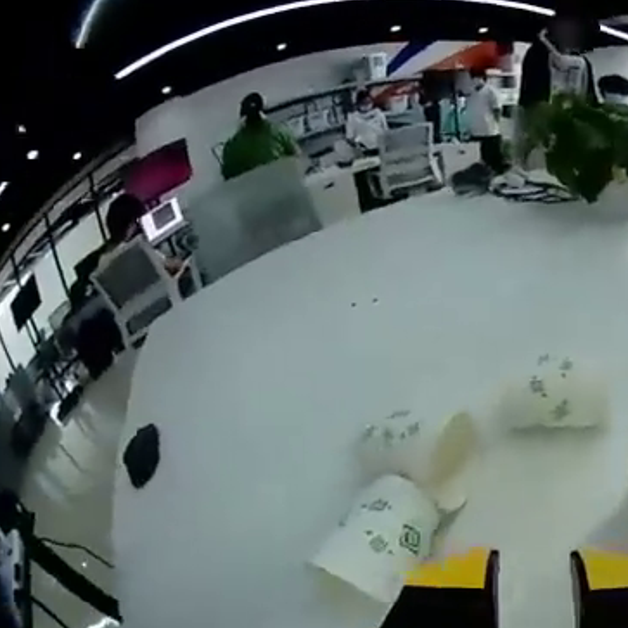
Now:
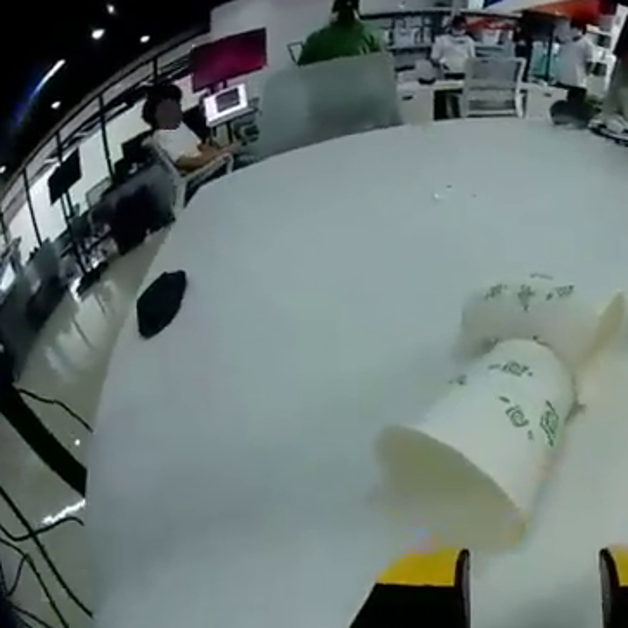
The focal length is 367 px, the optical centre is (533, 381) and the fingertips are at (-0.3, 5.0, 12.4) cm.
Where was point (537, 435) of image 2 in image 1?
[398, 552]
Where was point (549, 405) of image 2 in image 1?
[407, 527]
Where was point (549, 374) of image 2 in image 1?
[406, 502]
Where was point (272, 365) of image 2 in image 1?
[234, 505]
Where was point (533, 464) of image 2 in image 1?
[398, 573]
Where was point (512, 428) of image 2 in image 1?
[375, 553]
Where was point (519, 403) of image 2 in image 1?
[380, 533]
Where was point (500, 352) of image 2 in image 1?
[375, 488]
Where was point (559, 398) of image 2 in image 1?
[419, 518]
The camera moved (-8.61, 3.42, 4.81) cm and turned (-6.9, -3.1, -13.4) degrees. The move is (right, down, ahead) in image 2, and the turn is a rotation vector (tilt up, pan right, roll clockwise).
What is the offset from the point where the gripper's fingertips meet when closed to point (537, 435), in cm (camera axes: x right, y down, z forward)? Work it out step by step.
Same point in image 1: (398, 552)
Lens distortion: too large to triangulate
Depth by eye ≈ 14.8 cm
Right of the camera = (x - centre x) * depth / focal length = (537 - 533) * 14.8 / 367 = 0.2 cm
Down from the camera = (y - centre y) * depth / focal length = (435 - 381) * 14.8 / 367 = 2.2 cm
Offset = (right, down, depth) - fingertips = (0.2, 2.2, 14.8) - (-0.3, 5.0, 12.4) = (0.5, -2.8, 2.4) cm
Between the fingers? no
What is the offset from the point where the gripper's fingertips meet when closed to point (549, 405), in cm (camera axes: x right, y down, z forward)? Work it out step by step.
Same point in image 1: (407, 527)
Lens distortion: too large to triangulate
Depth by eye ≈ 16.0 cm
Right of the camera = (x - centre x) * depth / focal length = (549 - 533) * 16.0 / 367 = 0.7 cm
Down from the camera = (y - centre y) * depth / focal length = (405 - 381) * 16.0 / 367 = 1.0 cm
Offset = (right, down, depth) - fingertips = (0.7, 1.0, 16.0) - (-0.3, 5.0, 12.4) = (1.0, -4.0, 3.6) cm
Between the fingers? no
